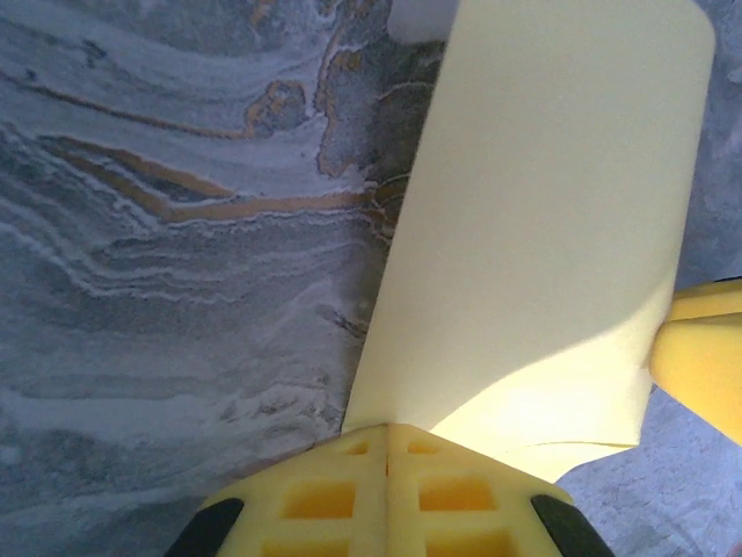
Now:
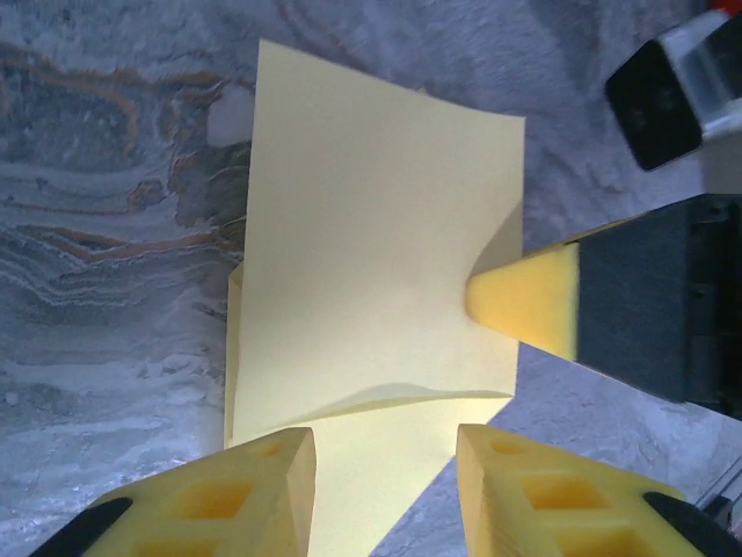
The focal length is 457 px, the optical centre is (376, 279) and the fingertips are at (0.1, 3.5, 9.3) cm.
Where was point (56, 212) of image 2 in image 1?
[116, 119]
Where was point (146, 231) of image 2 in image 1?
[267, 176]
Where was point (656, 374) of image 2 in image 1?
out of view
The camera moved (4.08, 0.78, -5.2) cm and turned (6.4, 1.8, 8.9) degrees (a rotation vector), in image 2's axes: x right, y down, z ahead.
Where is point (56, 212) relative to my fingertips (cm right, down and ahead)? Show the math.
Same point in image 1: (116, 119)
Lens distortion: too large to triangulate
Estimated depth ≈ 10.6 cm
Right of the camera ≈ -7.6 cm
Down from the camera ≈ -1.6 cm
Offset = (right, down, depth) − fingertips = (-7.6, -1.6, 10.6) − (0.1, 3.5, 9.3) = (-7.7, -5.1, 1.3) cm
Between the fingers? no
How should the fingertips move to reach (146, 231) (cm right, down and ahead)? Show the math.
Same point in image 1: (267, 176)
Lens distortion: small
With the camera's turn undone = (267, 176) rotated by (-6.4, -1.8, -8.9) degrees = (243, 247)
Parallax in x = 243 − 146 = 97 px
Pixels from centre = 243 − 376 = -133 px
Depth = (focal length × move right − pixels from centre × move ahead) ÷ parallax = (457 × 4.08 − (-133) × (-5.2)) ÷ 97 = (1864.56 − 691.6) ÷ 97 = 1172.96 ÷ 97 = 12.1 cm
Right of the camera = (x − centre x) × depth ÷ focal length = (146 − 376) × 12.1 ÷ 457 = -6.1 cm
Down from the camera = (y − centre y) × depth ÷ focal length = (231 − 279) × 12.1 ÷ 457 = -1.3 cm
Offset = (right, down, depth) − fingertips = (-6.1, -1.3, 12.1) − (0.1, 3.5, 9.3) = (-6.2, -4.8, 2.8) cm
Between the fingers? no
